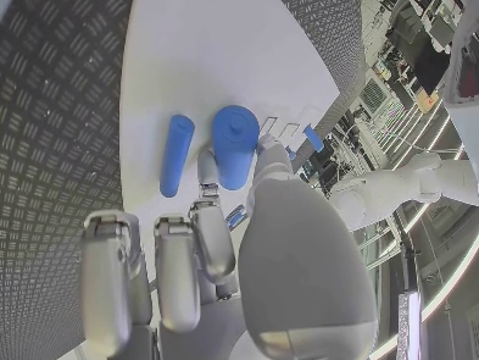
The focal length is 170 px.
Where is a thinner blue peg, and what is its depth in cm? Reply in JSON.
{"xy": [176, 154], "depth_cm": 8.8}
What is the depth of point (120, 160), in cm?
8.1
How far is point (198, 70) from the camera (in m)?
0.08
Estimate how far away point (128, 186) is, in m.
0.10
